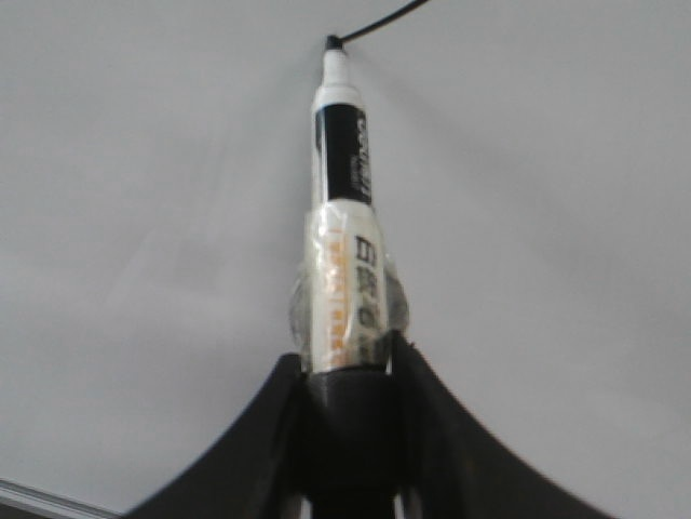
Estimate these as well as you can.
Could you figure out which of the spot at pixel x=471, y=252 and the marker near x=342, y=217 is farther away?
the spot at pixel x=471, y=252
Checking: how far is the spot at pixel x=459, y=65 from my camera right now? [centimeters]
roughly 19cm
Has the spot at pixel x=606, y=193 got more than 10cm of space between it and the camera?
yes
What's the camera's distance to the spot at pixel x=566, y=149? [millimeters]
roughly 197mm
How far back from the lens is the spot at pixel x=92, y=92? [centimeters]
roughly 20cm
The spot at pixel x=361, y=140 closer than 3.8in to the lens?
no
